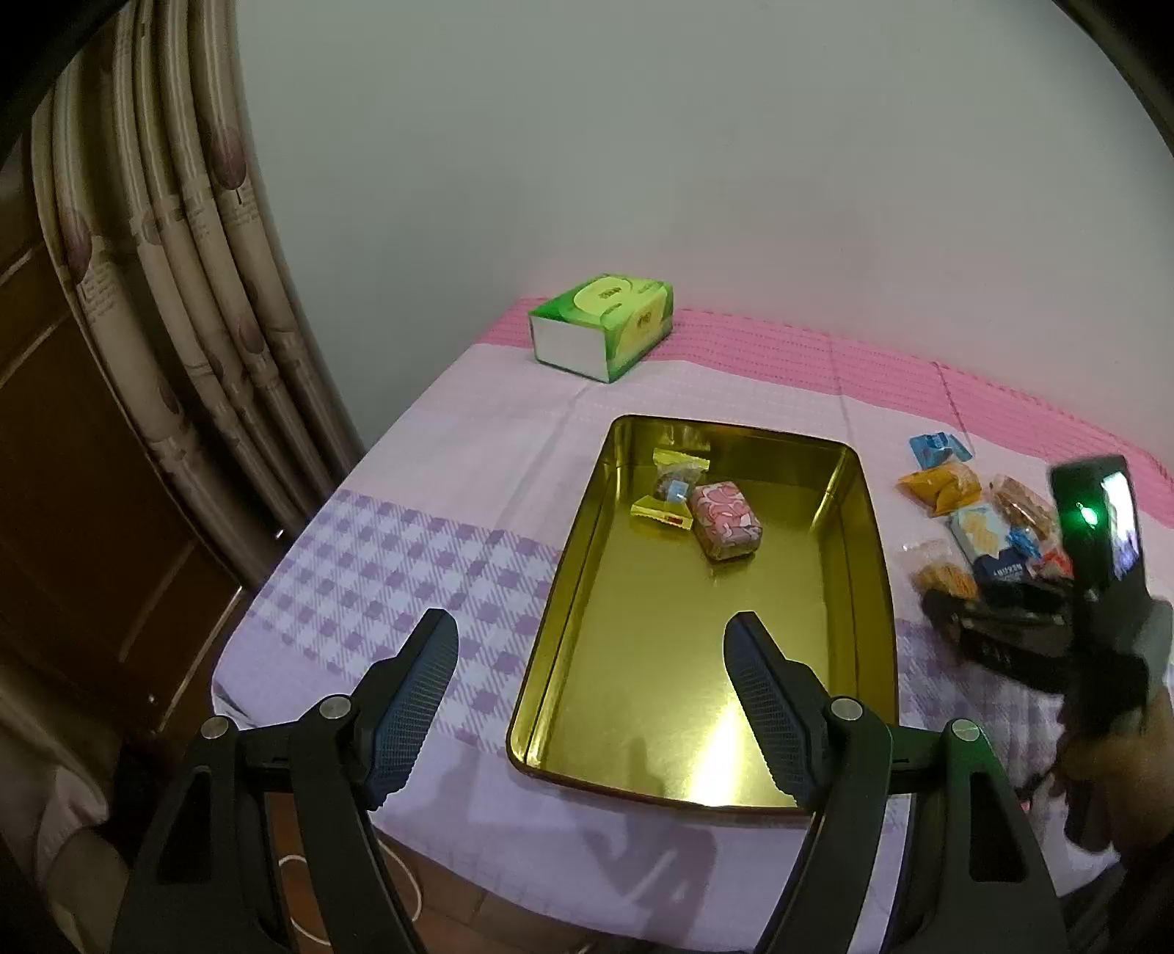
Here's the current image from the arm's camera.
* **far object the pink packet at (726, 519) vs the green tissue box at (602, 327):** The green tissue box
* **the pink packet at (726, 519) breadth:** 1.6 inches
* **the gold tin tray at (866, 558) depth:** 9.0 inches
